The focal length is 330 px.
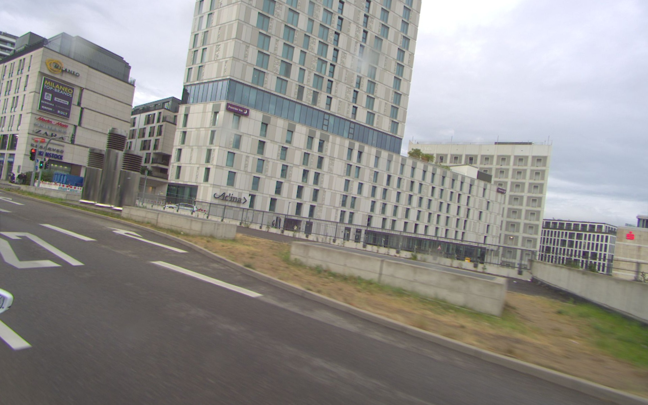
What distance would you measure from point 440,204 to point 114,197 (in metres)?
71.4

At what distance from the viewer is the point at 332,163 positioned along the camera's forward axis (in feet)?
202

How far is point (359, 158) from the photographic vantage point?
6536cm

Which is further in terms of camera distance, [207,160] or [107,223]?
[207,160]

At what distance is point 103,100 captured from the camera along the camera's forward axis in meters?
61.1

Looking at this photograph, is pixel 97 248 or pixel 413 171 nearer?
pixel 97 248

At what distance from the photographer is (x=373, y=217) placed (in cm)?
6712

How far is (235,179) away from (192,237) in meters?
42.3

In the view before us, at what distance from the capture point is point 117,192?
16.3 m

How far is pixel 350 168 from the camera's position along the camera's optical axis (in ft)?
210

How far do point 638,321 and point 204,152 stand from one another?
53.9 meters

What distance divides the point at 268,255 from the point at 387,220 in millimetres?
60400

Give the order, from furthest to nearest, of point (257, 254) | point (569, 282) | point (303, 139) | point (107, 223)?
point (303, 139) > point (107, 223) > point (569, 282) > point (257, 254)

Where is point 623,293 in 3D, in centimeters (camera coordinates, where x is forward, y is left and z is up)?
(854, -764, -202)

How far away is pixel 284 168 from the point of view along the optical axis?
187 ft

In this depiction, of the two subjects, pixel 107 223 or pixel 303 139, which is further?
pixel 303 139

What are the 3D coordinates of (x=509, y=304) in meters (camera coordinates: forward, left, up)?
(8.25, -4.56, -2.22)

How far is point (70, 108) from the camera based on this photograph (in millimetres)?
56474

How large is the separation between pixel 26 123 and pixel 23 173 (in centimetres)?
789

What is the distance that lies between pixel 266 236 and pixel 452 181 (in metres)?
69.5

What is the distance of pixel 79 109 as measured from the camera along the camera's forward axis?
58088 millimetres

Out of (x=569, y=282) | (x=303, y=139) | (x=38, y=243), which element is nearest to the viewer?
(x=38, y=243)

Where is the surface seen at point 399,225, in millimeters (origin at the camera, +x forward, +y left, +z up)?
(70879, -15843, -2818)
